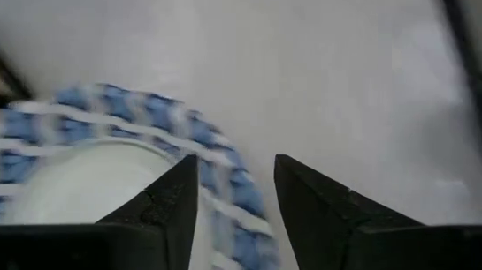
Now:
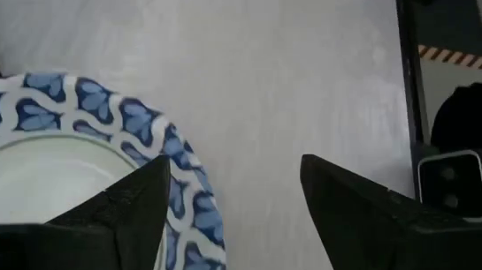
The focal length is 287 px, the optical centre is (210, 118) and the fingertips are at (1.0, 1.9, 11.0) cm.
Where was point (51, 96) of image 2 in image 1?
[80, 108]
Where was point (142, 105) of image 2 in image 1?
[162, 98]
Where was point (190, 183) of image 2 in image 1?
[223, 162]
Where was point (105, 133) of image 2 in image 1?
[136, 133]
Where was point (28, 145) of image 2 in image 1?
[73, 157]
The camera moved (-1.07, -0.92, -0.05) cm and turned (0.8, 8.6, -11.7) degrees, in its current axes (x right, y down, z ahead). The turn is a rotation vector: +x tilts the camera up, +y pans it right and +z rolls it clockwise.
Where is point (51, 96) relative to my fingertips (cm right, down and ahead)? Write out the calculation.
Match in image 1: (80, 108)
Lens distortion: small
Without the rotation = (80, 108) rotated by (-0.8, -8.6, 11.7) degrees = (29, 78)
Disparity in x = 29 - 51 = -22 px
Pixels from centre = 29 - 210 = -181 px
Depth = (focal length * move right - pixels from centre * move ahead) / disparity = (287 * (-1.07) - (-181) * (-0.05)) / (-22) = (-307.09 - 9.05) / (-22) = -316.14 / (-22) = 14.4 cm
Right of the camera = (x - centre x) * depth / focal length = (51 - 210) * 14.4 / 287 = -8.0 cm
Down from the camera = (y - centre y) * depth / focal length = (96 - 118) * 14.4 / 287 = -1.1 cm
Offset = (right, down, depth) - fingertips = (-8.0, -1.1, 14.4) - (1.0, 1.9, 11.0) = (-9.0, -3.0, 3.4) cm
Is that point where the fingertips would close? no
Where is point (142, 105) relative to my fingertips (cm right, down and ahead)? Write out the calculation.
Match in image 1: (162, 98)
Lens distortion: small
Without the rotation = (162, 98) rotated by (-0.8, -8.6, 11.7) degrees = (122, 87)
Disparity in x = 122 - 142 = -20 px
Pixels from centre = 122 - 210 = -88 px
Depth = (focal length * move right - pixels from centre * move ahead) / disparity = (287 * (-1.07) - (-88) * (-0.05)) / (-20) = (-307.09 - 4.4) / (-20) = -311.49 / (-20) = 15.6 cm
Right of the camera = (x - centre x) * depth / focal length = (142 - 210) * 15.6 / 287 = -3.7 cm
Down from the camera = (y - centre y) * depth / focal length = (105 - 118) * 15.6 / 287 = -0.7 cm
Offset = (right, down, depth) - fingertips = (-3.7, -0.7, 15.6) - (1.0, 1.9, 11.0) = (-4.7, -2.6, 4.6) cm
Is that point where the fingertips would close? no
